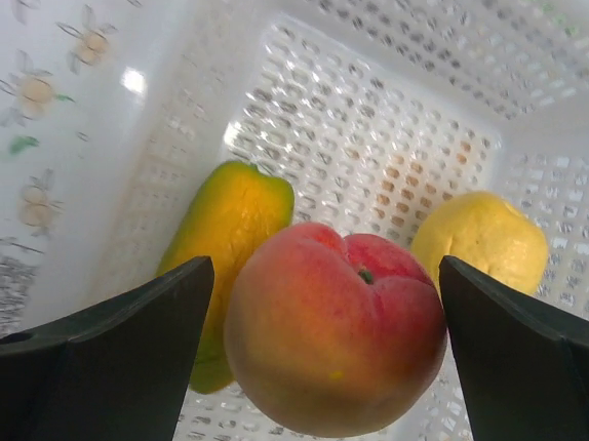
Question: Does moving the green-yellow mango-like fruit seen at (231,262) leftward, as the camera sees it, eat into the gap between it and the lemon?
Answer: No.

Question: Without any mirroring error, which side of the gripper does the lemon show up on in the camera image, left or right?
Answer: Right.

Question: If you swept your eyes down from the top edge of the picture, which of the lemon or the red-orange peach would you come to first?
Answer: The lemon.

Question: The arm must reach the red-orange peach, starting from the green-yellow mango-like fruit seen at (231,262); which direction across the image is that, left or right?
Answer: Right.

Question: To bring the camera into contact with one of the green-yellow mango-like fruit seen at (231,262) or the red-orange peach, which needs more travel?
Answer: The green-yellow mango-like fruit.

